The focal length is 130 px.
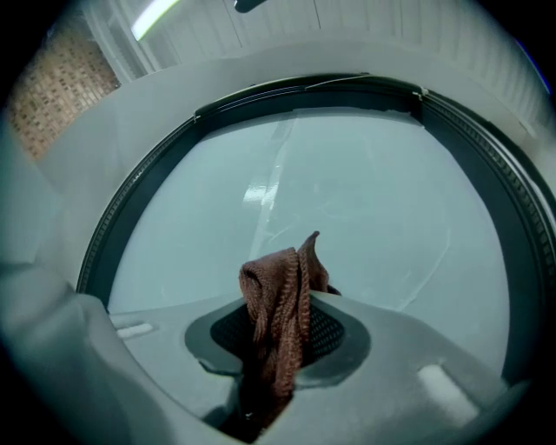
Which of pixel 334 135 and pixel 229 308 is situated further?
pixel 334 135

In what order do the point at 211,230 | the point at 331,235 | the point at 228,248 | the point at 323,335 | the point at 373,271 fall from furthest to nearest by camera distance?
1. the point at 211,230
2. the point at 228,248
3. the point at 331,235
4. the point at 373,271
5. the point at 323,335

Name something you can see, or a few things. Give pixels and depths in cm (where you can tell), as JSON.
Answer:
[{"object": "cloth", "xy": [281, 295], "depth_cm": 7.4}, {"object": "glass", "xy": [364, 199]}]

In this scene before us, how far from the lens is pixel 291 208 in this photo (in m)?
0.16

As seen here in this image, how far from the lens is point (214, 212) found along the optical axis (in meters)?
0.20

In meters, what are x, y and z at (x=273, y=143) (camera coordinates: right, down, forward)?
(-0.014, -0.176, 0.269)

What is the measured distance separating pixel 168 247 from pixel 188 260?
65 mm

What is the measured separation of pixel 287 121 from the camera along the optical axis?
33.2 cm

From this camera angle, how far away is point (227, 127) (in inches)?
17.39

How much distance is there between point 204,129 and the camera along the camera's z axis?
45.7 cm

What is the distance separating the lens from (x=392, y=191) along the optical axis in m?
0.14

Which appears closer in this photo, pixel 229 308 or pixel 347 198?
pixel 229 308

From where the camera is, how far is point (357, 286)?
4.03 inches

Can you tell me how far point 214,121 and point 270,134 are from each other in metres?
0.33

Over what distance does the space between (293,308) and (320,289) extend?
32 millimetres

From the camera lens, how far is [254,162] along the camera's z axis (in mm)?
242

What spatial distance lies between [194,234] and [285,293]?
0.17 metres

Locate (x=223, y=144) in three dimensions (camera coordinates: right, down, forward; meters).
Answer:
(-0.168, -0.234, 0.345)
